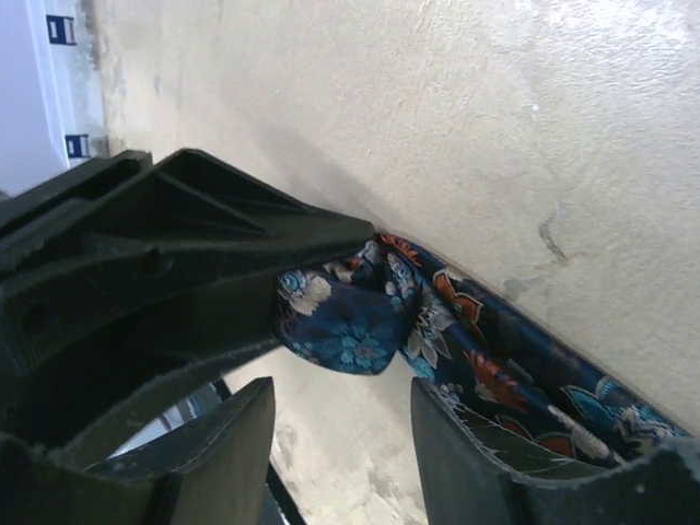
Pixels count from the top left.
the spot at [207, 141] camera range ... 12.2in.
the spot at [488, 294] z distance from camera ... 5.8in.
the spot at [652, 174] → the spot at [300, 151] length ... 5.9in.
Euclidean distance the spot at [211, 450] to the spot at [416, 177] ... 4.5in.
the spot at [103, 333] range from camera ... 6.0in.
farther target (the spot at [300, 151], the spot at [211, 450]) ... The spot at [300, 151].
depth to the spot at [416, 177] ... 6.5in.
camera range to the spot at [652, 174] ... 4.2in.
